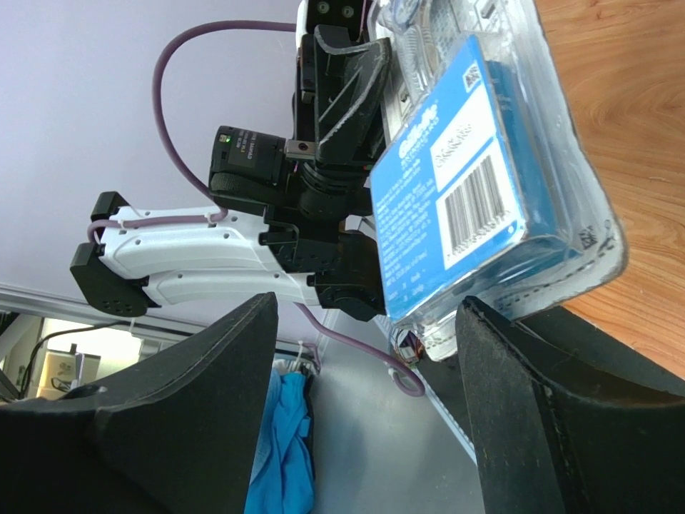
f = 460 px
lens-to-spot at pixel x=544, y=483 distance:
72 millimetres
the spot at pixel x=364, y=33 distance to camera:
318 millimetres
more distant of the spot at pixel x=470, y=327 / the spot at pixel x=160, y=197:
The spot at pixel x=160, y=197
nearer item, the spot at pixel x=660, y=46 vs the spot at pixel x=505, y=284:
The spot at pixel x=505, y=284
